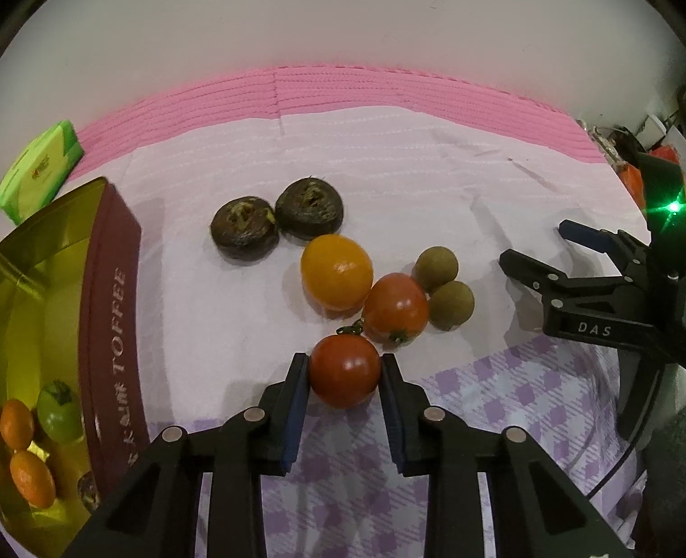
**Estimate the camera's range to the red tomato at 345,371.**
0.102m.

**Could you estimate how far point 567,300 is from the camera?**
0.114m.

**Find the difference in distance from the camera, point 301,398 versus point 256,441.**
0.026m.

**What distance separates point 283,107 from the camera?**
0.241m.

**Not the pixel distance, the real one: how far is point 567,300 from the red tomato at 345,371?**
0.124m.

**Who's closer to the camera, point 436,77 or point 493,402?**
Point 493,402.

